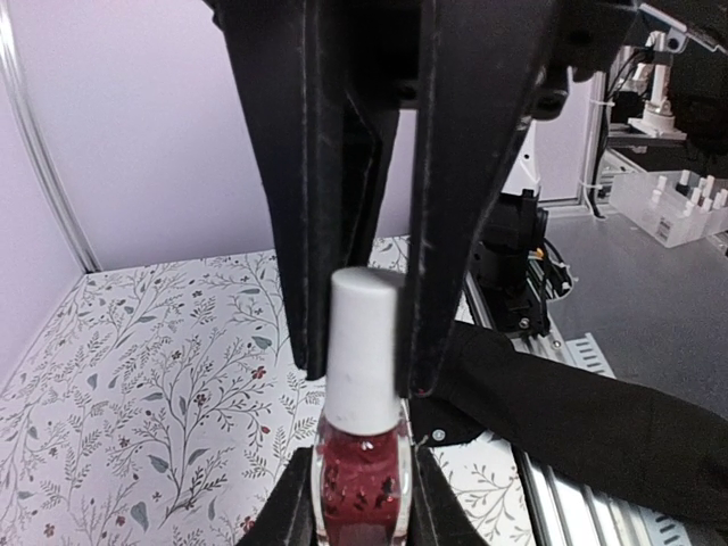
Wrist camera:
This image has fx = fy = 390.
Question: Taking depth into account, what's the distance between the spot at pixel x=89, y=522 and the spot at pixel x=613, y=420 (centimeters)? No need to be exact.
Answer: 51 cm

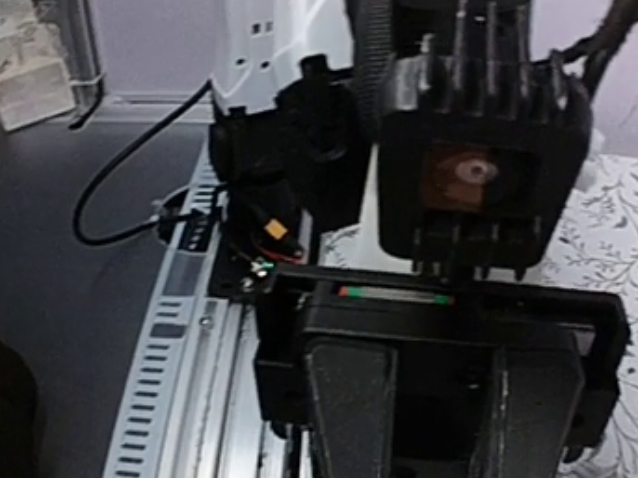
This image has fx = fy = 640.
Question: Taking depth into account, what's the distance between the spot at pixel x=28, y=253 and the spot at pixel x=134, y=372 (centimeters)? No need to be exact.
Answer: 18 cm

